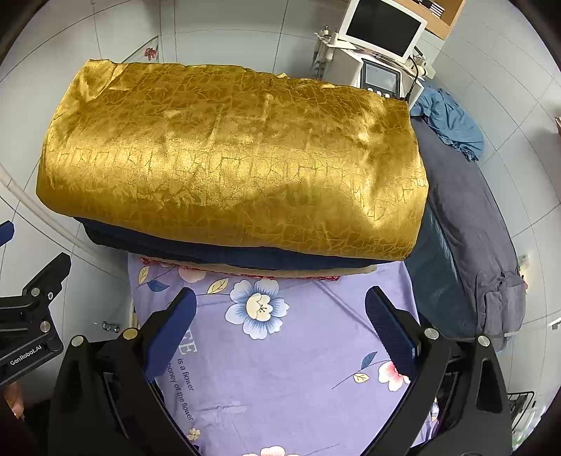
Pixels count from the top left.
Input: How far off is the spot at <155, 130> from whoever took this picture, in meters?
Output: It's 0.202 m away.
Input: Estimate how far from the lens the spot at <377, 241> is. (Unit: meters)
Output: It's roughly 0.268 m from the lens.
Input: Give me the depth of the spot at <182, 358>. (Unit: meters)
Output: It's about 0.374 m away.
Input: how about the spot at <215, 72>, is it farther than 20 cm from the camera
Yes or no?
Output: yes
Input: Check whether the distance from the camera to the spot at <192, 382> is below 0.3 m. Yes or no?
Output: no
